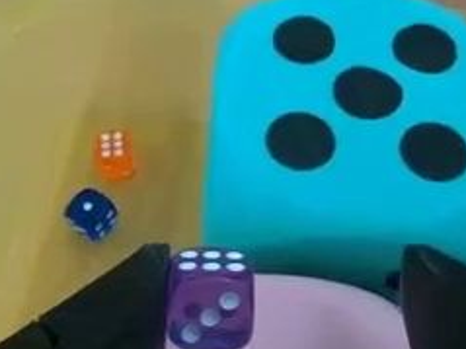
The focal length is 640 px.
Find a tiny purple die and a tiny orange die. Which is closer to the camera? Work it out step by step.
Tiny purple die: pixel (211, 271), depth ≈ 10.5 cm
Tiny orange die: pixel (116, 155), depth ≈ 23.2 cm
Comparison: 10.5 < 23.2
Closer: tiny purple die
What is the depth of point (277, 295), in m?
0.14
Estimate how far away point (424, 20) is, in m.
0.18
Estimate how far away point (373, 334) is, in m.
0.13
